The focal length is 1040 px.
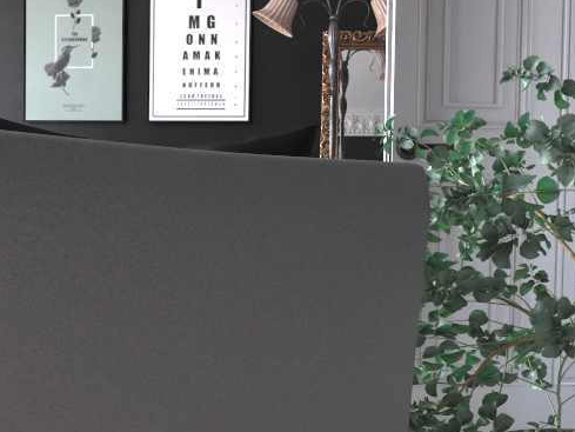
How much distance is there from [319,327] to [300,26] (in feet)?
22.4

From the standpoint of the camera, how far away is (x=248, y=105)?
25.7 feet

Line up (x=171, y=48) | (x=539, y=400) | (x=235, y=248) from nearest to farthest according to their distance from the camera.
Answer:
(x=235, y=248) → (x=539, y=400) → (x=171, y=48)

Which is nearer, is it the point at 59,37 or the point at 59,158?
the point at 59,158

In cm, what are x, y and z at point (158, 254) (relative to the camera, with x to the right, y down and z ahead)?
(-13, 4, 105)

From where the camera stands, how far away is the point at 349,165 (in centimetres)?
129

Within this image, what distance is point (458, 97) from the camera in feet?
11.5

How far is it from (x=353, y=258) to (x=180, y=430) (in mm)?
311

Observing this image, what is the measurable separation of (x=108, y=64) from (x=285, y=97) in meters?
1.36

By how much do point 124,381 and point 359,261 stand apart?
36 centimetres

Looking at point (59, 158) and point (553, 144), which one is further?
point (553, 144)

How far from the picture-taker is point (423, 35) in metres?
3.47

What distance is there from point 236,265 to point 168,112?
22.6ft

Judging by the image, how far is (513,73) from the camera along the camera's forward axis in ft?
5.27

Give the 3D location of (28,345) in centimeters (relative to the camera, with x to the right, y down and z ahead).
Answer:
(-24, 12, 96)

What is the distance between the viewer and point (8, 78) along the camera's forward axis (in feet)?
26.5

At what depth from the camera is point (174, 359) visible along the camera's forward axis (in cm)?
107

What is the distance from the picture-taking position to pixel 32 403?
0.97 metres

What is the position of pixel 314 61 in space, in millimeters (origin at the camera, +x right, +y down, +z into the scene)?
(198, -1140, 7841)

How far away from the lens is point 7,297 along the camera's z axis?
947 millimetres

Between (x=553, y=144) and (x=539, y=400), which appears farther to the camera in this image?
(x=539, y=400)

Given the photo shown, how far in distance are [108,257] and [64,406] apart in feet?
0.49

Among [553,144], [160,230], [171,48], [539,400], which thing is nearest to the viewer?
[160,230]
